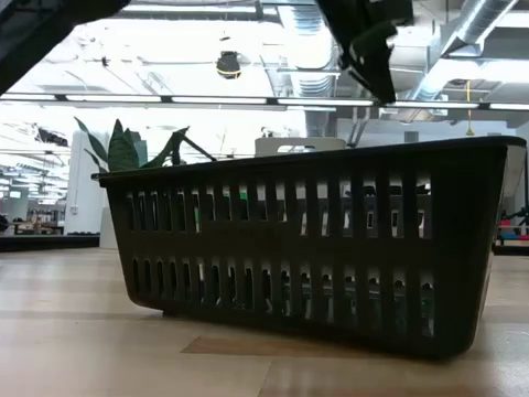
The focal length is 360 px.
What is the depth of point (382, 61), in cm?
47.4
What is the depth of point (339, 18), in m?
0.467
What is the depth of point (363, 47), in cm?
41.4
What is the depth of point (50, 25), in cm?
39.9
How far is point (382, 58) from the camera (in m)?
0.472
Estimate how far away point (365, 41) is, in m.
0.413
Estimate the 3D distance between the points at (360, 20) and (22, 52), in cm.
39.3
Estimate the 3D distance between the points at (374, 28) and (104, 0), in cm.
32.0
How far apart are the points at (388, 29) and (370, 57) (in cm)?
5.3
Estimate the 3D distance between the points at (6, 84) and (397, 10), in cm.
47.4
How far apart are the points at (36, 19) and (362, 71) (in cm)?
37.5
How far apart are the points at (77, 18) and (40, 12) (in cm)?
3.7
